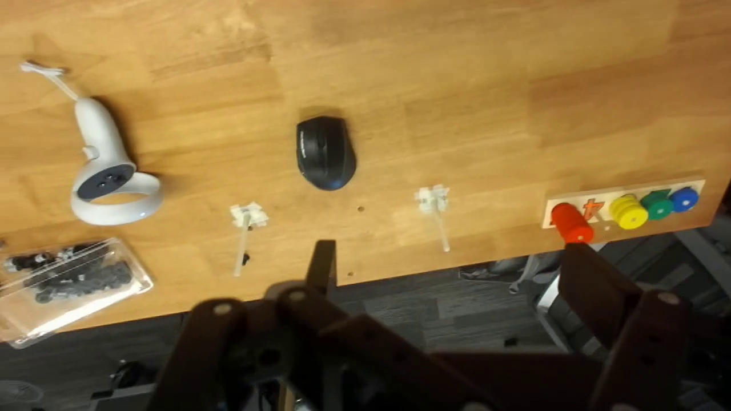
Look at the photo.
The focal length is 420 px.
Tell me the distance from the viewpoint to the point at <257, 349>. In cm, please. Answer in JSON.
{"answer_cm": 11.0}
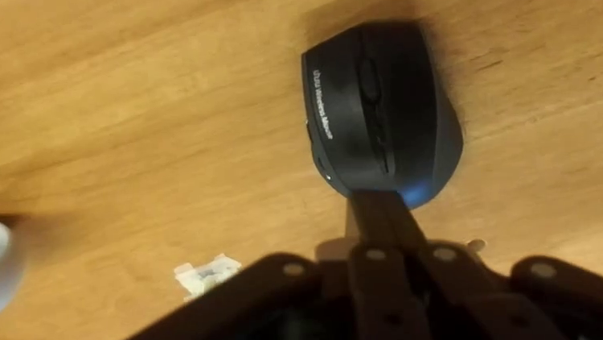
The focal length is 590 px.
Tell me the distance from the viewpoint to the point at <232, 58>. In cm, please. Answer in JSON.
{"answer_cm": 27.2}
